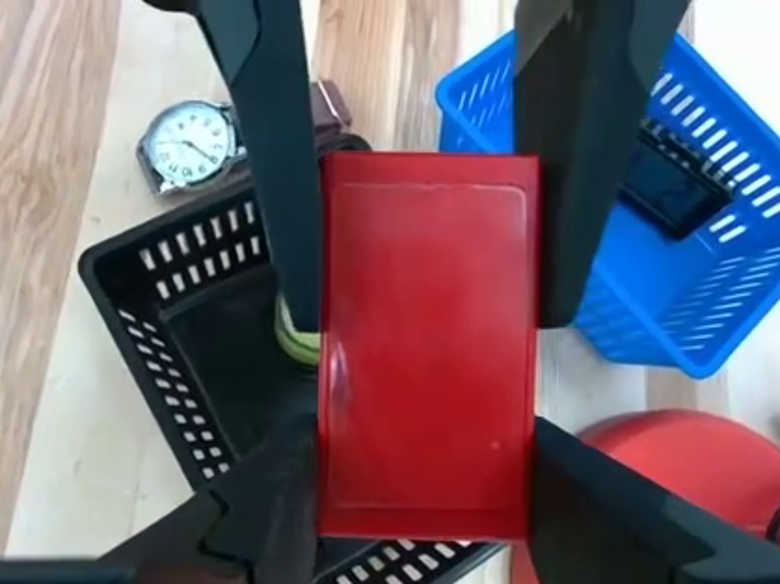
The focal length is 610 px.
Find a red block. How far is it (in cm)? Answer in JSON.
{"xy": [429, 345], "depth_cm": 9.5}
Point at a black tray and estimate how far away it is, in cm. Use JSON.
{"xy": [185, 326], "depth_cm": 25.3}
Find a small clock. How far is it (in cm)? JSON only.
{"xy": [179, 138], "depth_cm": 26.3}
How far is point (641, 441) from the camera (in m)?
0.25
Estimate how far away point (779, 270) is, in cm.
25.0
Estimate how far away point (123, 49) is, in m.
0.28
